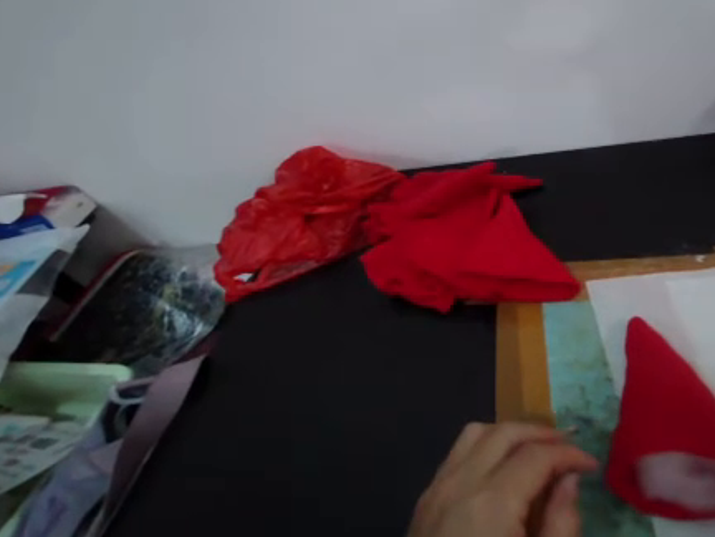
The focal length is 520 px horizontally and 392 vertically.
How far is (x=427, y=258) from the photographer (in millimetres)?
510

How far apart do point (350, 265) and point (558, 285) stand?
235mm

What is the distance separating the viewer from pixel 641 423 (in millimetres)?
347

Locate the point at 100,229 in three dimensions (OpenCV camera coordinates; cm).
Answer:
(-42.9, -9.9, 100.5)

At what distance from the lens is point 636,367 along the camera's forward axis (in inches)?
15.15

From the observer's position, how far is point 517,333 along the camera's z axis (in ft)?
1.551

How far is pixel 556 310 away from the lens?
1.550 ft

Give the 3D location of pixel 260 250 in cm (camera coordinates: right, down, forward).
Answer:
(-11.0, -3.1, 65.4)

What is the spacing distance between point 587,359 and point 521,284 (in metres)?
0.092

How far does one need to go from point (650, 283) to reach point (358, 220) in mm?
331

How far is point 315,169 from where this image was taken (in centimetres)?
65.1

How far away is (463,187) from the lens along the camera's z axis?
0.569 m

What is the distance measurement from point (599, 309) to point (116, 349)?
0.766 m

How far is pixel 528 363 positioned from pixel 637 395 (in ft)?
0.326

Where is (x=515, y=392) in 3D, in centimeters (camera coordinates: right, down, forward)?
(12.5, 12.6, 43.9)

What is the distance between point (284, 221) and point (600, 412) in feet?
1.394

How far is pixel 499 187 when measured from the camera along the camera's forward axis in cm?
55.9

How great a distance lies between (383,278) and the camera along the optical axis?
0.530 m
